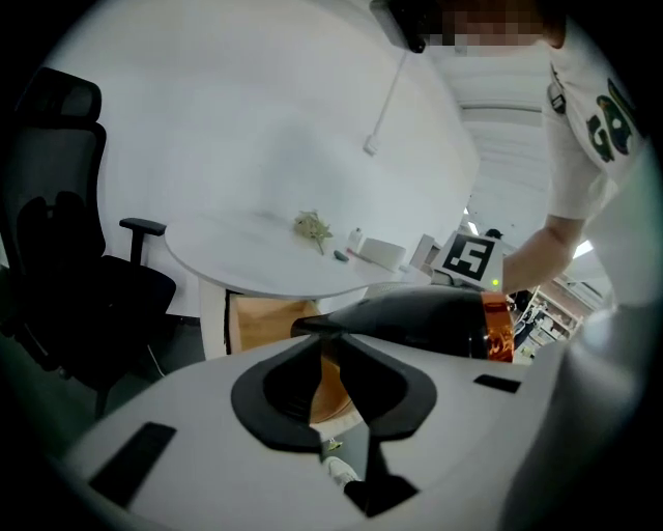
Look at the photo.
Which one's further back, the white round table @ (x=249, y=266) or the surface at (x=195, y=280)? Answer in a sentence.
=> My answer is the surface at (x=195, y=280).
